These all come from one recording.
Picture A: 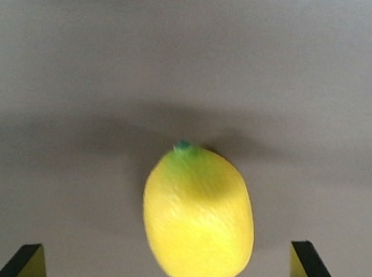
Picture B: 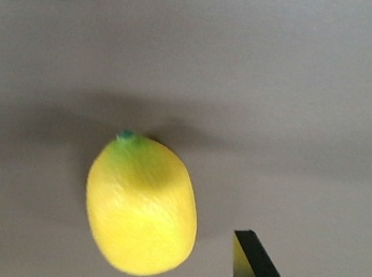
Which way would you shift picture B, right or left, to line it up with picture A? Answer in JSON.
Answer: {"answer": "right"}
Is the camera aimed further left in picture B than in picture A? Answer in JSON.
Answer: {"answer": "no"}
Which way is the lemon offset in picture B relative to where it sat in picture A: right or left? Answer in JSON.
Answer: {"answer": "left"}
